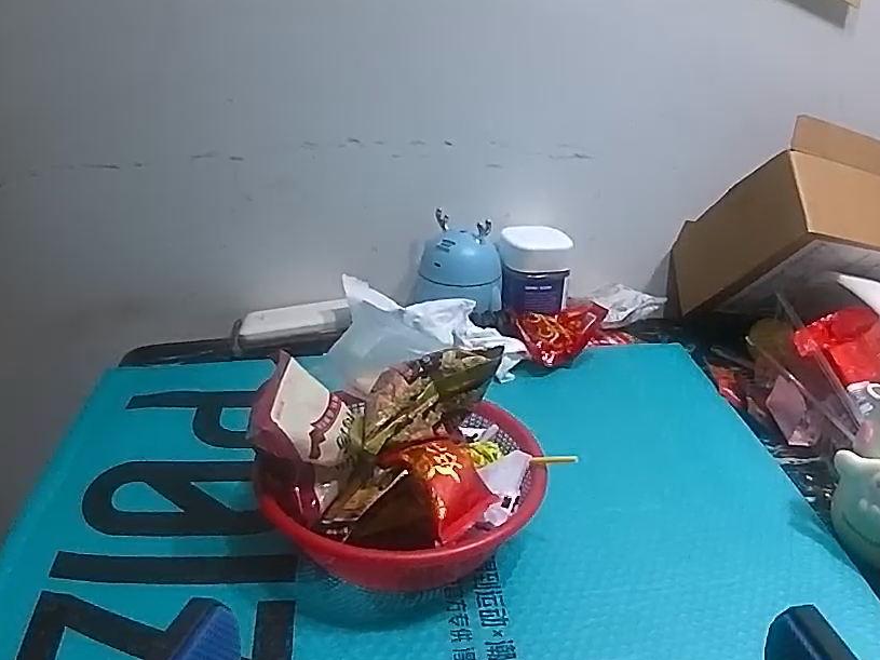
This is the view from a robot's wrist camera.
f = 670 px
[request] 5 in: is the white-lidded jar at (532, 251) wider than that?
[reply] no
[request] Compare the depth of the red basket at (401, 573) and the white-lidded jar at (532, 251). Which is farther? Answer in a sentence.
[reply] Comparing how far the red basket at (401, 573) and the white-lidded jar at (532, 251) are from the camera, the farther is the white-lidded jar.
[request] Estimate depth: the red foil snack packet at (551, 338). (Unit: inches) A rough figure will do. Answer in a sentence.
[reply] The range from the camera to the red foil snack packet at (551, 338) is 24 in.
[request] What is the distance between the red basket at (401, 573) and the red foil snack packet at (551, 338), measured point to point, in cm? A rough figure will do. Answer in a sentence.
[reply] The estimated distance from the red foil snack packet at (551, 338) to the red basket at (401, 573) is 33 cm.
